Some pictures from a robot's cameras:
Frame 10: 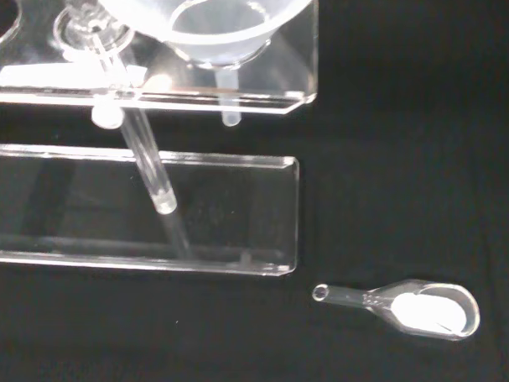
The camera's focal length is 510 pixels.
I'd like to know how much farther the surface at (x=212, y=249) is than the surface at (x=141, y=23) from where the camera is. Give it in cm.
18.9 cm.
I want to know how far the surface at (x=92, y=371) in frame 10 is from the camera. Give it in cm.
I'd estimate 33.8 cm.
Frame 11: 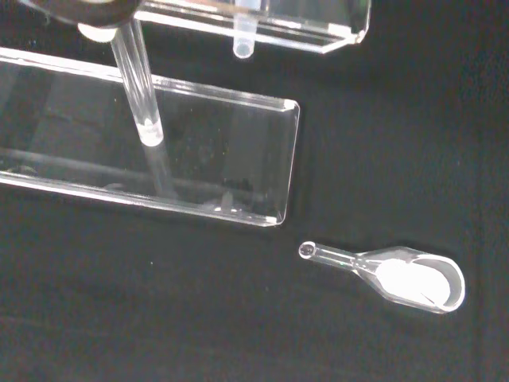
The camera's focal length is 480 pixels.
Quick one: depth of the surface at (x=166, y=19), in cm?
16.6 cm from the camera.
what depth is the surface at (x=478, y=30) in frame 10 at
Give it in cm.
Its depth is about 47.4 cm.
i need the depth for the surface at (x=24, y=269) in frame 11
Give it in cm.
That's 30.4 cm.
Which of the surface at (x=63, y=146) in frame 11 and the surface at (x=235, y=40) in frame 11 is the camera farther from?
The surface at (x=63, y=146) in frame 11 is more distant.
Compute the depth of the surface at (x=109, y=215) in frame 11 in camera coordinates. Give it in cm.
Roughly 32.0 cm from the viewpoint.
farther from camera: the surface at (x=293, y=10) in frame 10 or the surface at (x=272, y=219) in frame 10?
That would be the surface at (x=272, y=219) in frame 10.
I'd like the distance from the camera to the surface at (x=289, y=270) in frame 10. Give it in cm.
36.7 cm or so.
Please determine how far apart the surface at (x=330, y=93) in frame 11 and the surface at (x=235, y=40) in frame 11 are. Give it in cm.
Straight line: 15.0 cm.
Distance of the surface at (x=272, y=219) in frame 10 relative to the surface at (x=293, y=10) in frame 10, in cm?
22.1 cm
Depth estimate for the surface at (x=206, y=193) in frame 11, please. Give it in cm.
Depth: 33.1 cm.
